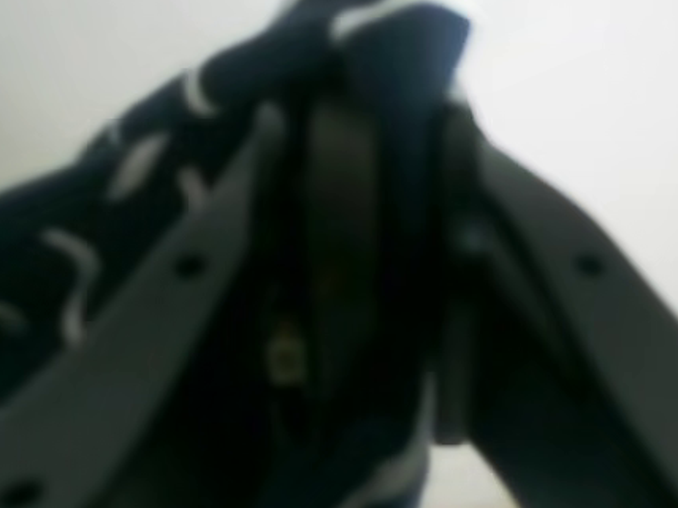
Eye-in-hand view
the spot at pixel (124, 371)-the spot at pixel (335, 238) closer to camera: The spot at pixel (124, 371)
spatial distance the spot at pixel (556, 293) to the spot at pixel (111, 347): 0.04 meters
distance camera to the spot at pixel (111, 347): 0.08 meters
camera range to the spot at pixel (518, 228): 0.09 meters
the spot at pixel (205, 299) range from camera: 0.08 meters
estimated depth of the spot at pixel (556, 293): 0.08 meters
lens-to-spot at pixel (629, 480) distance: 0.06 meters
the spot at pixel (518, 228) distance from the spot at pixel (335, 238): 0.02 meters
